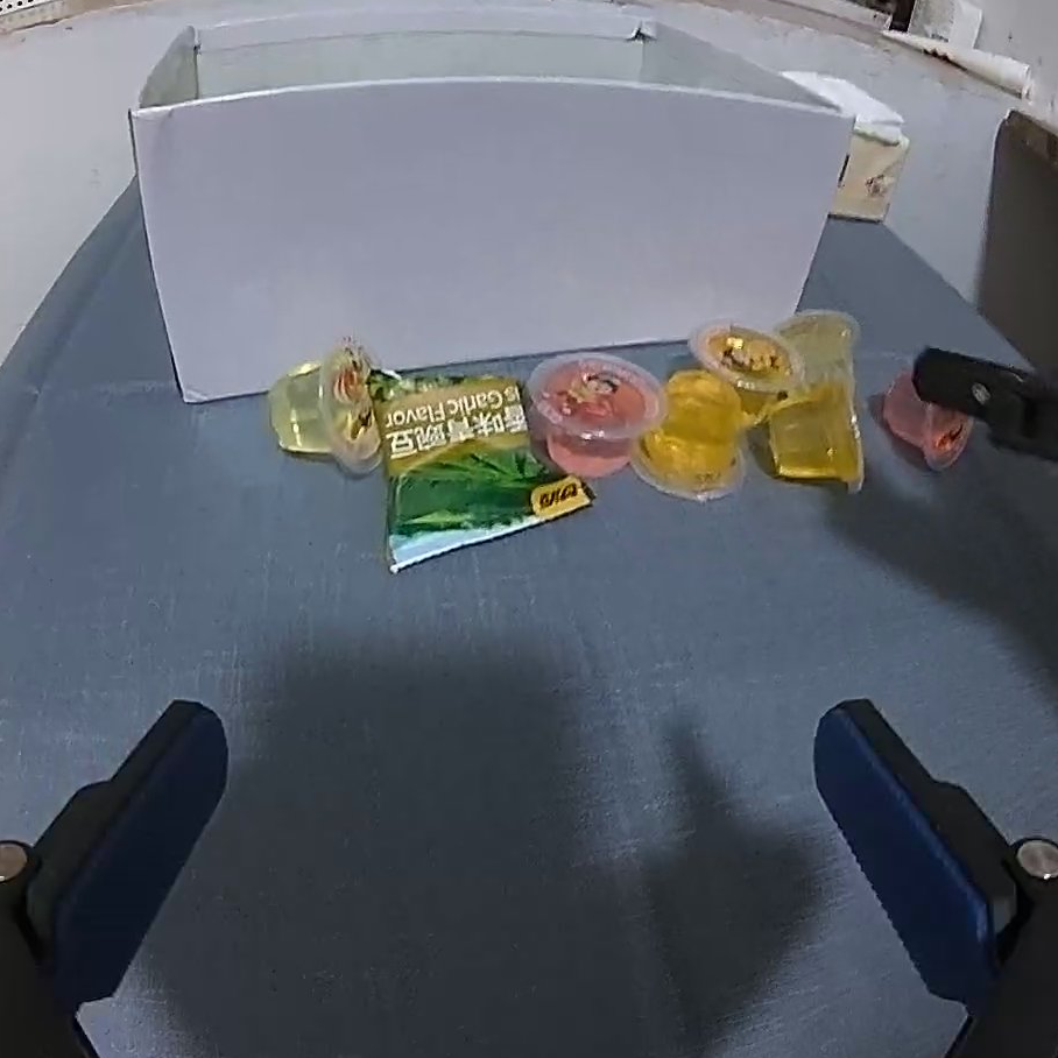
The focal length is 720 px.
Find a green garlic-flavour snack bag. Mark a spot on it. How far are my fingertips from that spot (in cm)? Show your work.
Where the fingertips would meet: at (525, 685), depth ≈ 13.1 cm
Green garlic-flavour snack bag: at (464, 473), depth ≈ 22.8 cm
Forward = object depth - fingertip depth = 22.8 - 13.1 = 9.7 cm
Right of the fingertips ≈ -2.0 cm
Down from the fingertips ≈ -4.3 cm
Total distance = √(forward² + right² + down²) = √(9.7² + (-2.0)² + (-4.3)²) = 10.8 cm
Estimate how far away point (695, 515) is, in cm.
24.7
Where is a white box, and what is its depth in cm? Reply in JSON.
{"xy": [457, 178], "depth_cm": 22.9}
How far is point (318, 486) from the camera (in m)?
0.238
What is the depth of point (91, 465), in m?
0.233
